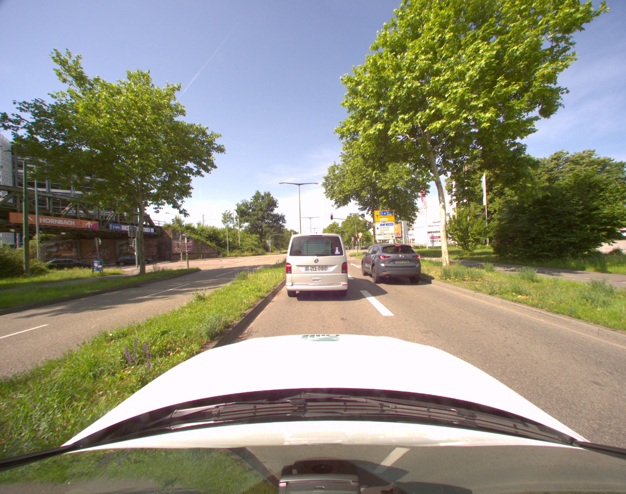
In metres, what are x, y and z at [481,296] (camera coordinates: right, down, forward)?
(4.63, 1.42, 6.58)

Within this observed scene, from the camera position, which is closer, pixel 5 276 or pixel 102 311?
pixel 102 311

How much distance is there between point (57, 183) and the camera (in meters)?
13.4

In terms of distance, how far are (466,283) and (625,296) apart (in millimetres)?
3343

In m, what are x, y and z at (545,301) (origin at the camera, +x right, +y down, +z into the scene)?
(5.18, 1.25, 5.31)

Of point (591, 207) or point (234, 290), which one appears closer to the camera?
point (234, 290)

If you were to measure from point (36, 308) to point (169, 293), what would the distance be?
3809 millimetres

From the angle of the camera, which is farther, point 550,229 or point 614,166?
point 614,166

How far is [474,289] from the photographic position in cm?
714

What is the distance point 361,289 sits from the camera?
820 cm

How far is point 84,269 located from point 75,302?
651 inches

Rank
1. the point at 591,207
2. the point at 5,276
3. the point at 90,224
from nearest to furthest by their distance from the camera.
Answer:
the point at 591,207 < the point at 5,276 < the point at 90,224

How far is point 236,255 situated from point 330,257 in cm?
4962

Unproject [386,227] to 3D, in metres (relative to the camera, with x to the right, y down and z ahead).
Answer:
(6.87, -1.81, 23.29)

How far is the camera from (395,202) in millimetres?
23699

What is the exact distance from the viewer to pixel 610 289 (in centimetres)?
652

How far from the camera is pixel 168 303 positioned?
7125 millimetres

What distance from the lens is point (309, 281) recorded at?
6527 millimetres

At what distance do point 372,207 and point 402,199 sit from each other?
508 centimetres

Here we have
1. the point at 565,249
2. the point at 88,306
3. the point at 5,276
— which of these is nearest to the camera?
the point at 88,306

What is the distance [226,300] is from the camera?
575 cm

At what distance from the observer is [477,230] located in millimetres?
22356

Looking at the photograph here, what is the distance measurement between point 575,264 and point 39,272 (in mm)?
34466
